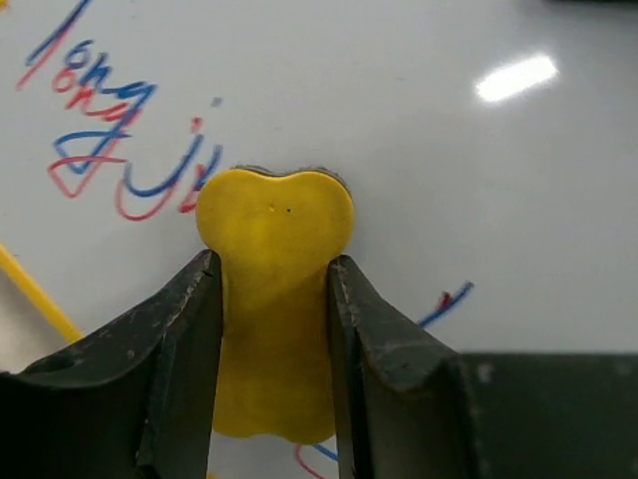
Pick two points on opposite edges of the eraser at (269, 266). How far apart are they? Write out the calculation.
Physical size ≈ 6.7 cm
Opposite edges: (254, 435), (278, 175)
Size in the image = √((278 − 254)² + (435 − 175)²) = 261 px
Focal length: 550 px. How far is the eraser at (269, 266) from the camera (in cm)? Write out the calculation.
Distance from the camera = focal length × physical size ÷ size in the image = 550 × 6.7 ÷ 261 = 14.1 cm
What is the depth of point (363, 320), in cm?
9.5
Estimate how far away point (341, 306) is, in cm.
10.3
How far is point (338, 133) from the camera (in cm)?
15.6
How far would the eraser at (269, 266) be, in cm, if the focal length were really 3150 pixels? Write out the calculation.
Distance from the camera = focal length × physical size ÷ size in the image = 3150 × 6.7 ÷ 261 = 80.9 cm
